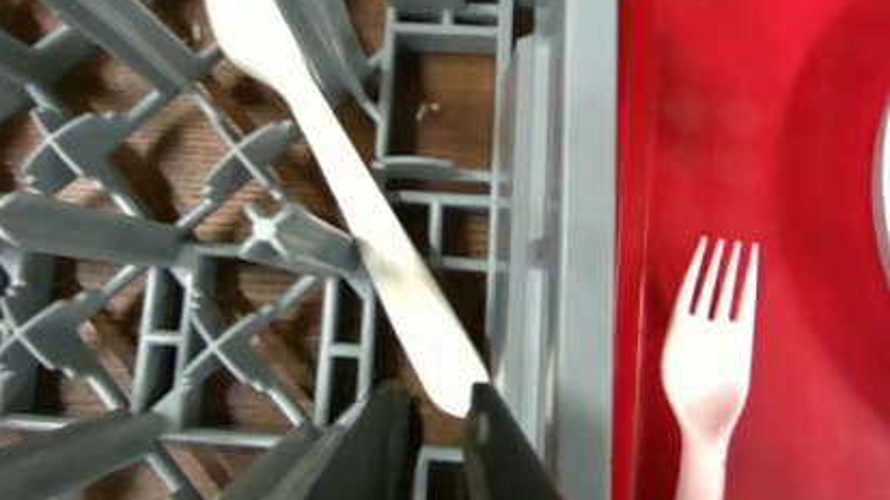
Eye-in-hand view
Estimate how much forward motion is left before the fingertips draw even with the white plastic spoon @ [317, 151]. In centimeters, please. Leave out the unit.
11
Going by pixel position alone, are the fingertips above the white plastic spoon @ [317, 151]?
no
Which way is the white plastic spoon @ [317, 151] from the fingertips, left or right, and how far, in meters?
left 0.03
